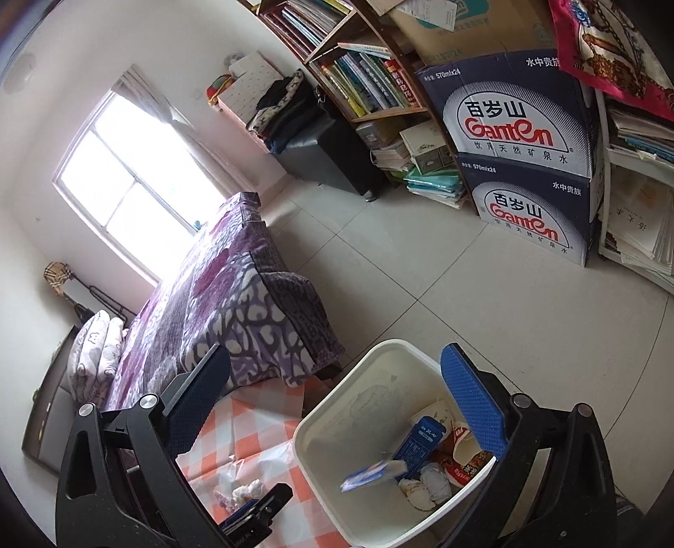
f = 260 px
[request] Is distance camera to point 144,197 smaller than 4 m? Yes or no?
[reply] yes
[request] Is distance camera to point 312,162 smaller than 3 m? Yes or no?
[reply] yes
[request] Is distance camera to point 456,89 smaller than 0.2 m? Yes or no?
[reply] no
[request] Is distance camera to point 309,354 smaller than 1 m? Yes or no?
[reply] yes
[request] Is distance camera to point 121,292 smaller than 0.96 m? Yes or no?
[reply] no
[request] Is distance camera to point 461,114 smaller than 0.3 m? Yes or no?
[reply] no
